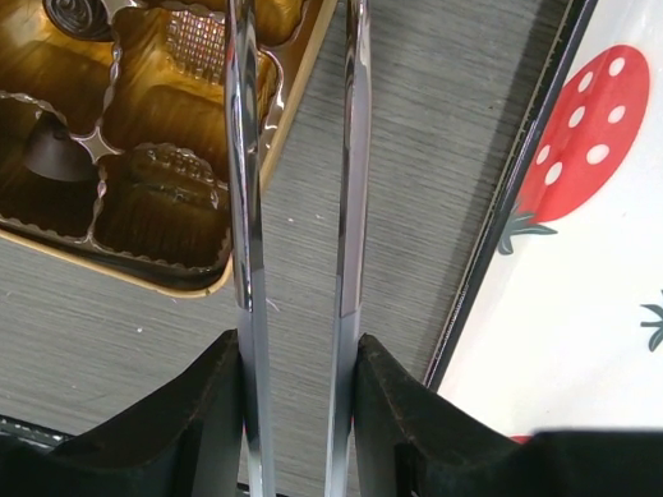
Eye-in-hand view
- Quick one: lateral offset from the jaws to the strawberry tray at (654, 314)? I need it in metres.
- For the strawberry tray at (654, 314): 0.152 metres right.
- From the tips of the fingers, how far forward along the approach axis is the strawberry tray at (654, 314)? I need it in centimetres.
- Approximately 5.4 centimetres.
